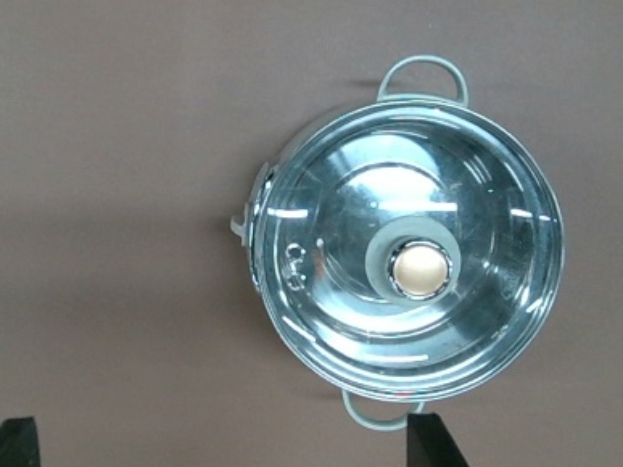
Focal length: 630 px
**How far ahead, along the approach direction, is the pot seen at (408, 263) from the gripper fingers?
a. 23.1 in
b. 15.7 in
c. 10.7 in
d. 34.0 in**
c

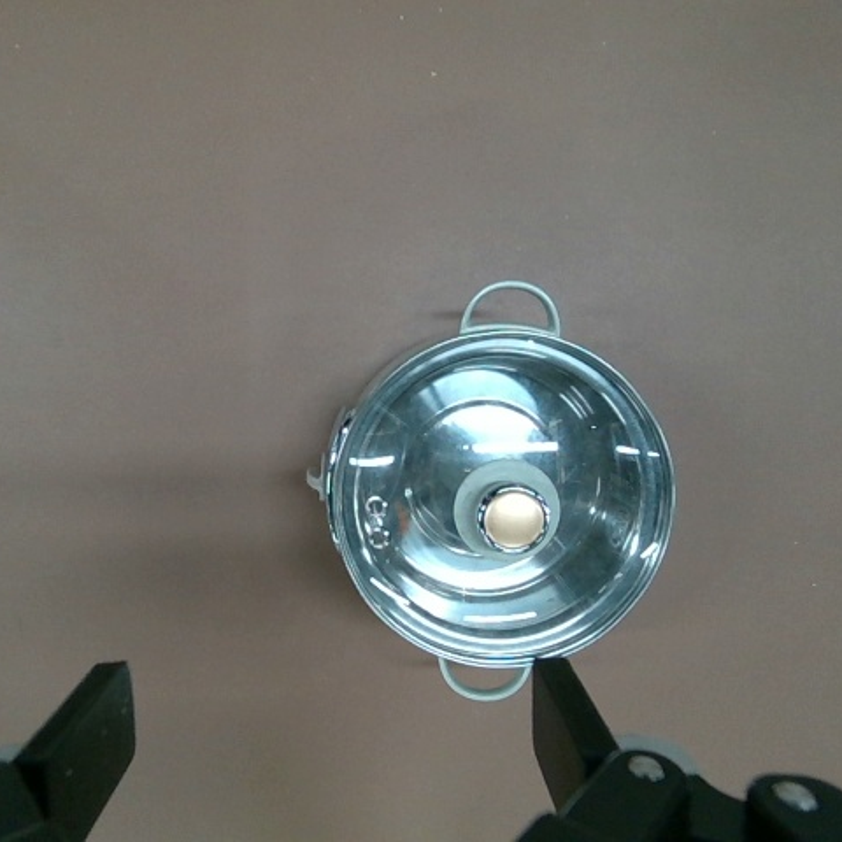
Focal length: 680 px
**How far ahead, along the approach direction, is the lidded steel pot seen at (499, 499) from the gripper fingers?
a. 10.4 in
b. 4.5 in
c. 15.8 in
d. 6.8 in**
a

